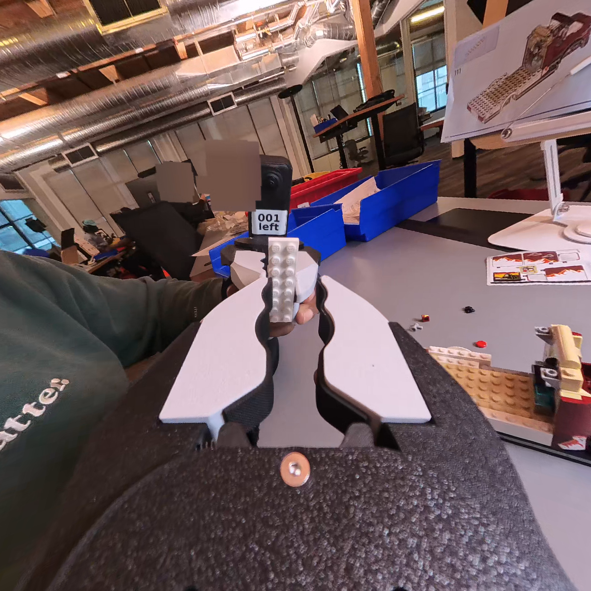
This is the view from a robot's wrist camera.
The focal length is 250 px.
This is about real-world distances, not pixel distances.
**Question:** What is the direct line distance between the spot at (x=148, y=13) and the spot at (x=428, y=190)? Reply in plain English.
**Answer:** The direct distance between the spot at (x=148, y=13) and the spot at (x=428, y=190) works out to 137.1 inches.

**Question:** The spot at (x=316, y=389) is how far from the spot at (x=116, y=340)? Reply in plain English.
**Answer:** The spot at (x=116, y=340) and the spot at (x=316, y=389) sit about 15.7 inches from each other.

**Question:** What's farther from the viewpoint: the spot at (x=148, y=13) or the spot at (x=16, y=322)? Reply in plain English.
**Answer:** Seen from the camera, of the spot at (x=148, y=13) and the spot at (x=16, y=322) the further one is the spot at (x=148, y=13).

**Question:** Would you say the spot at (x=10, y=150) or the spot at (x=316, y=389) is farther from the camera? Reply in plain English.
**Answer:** Between the spot at (x=316, y=389) and the spot at (x=10, y=150), the one that lies farther from the camera is the spot at (x=10, y=150).

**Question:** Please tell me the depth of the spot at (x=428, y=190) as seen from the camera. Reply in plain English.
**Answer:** Seen from the camera, the spot at (x=428, y=190) lies at a depth of 25.2 inches.

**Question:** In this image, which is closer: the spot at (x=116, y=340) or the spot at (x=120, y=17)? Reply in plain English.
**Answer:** Looking at the spot at (x=116, y=340) and the spot at (x=120, y=17), the camera sits closer to the spot at (x=116, y=340).

